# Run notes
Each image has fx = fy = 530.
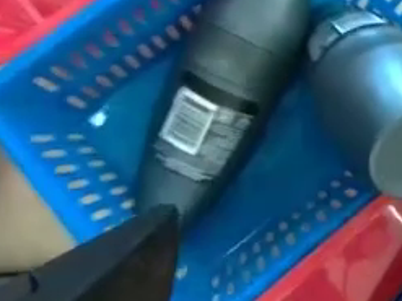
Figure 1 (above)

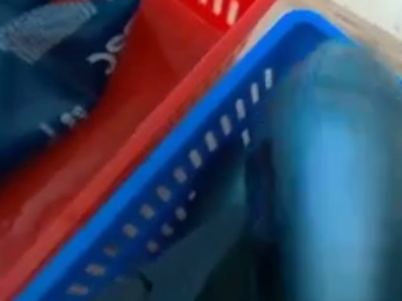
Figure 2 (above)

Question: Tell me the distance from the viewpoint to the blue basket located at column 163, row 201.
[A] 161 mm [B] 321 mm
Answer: A

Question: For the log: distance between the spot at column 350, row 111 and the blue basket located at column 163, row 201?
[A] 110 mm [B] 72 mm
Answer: B

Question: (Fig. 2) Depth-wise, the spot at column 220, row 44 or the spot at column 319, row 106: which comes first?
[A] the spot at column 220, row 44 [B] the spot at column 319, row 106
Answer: B

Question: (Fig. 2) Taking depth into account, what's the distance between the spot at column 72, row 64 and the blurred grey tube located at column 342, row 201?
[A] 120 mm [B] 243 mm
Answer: A

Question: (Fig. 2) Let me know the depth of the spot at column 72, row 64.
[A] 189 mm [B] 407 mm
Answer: A

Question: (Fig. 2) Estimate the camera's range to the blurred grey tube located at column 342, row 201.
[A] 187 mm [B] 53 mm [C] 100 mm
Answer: C

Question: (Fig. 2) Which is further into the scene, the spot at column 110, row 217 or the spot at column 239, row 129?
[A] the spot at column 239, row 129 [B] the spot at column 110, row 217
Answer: A

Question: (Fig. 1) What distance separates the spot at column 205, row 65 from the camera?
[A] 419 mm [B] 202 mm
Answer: B

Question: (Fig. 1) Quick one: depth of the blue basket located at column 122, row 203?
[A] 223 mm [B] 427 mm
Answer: A

